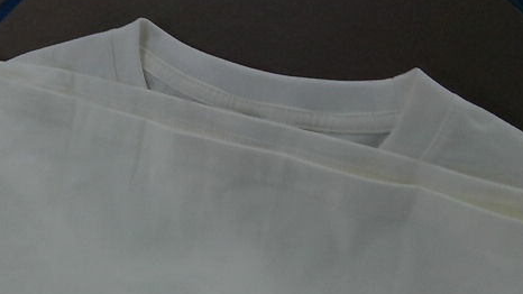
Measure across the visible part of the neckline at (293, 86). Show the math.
Actual size ≈ 20.1 cm
Opposite edges: (113, 48), (446, 119)
Size in pixels = √((446 - 113)² + (119 - 48)²) = 340 px
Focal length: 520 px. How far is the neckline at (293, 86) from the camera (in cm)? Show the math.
Depth = focal length × actual size / size in pixels = 520 × 20.1 / 340 = 30.7 cm
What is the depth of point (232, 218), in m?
0.309
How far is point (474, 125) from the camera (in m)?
0.269
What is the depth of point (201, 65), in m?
0.318
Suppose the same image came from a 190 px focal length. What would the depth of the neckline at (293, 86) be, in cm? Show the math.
Depth = focal length × actual size / size in pixels = 190 × 20.1 / 340 = 11.2 cm
